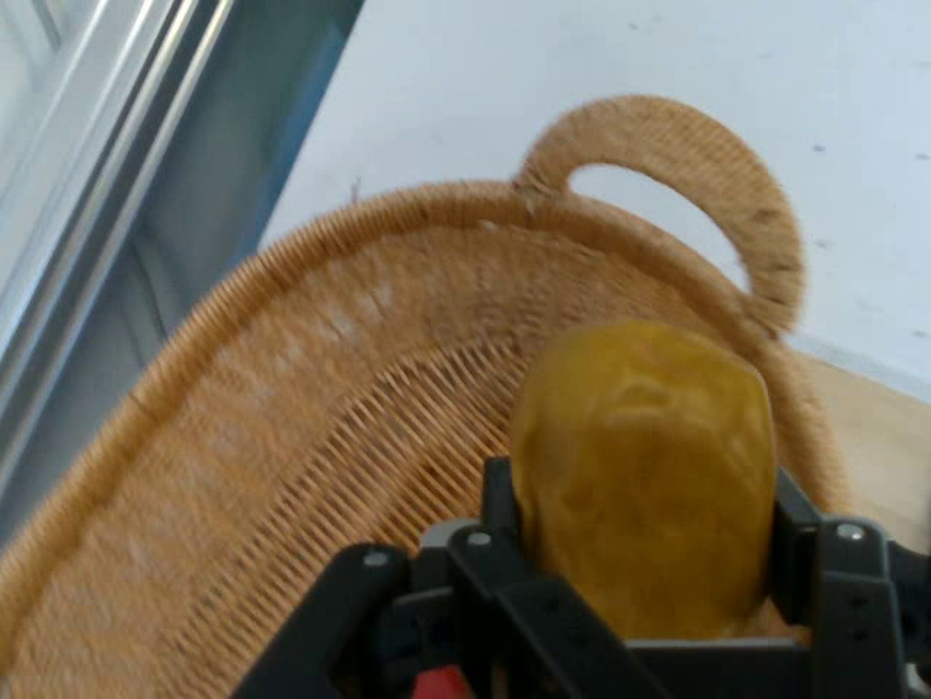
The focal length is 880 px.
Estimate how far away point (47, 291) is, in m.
0.628
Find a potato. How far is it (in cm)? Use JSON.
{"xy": [643, 472], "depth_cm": 14.8}
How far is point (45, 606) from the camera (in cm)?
35.4
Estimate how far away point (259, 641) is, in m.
0.374
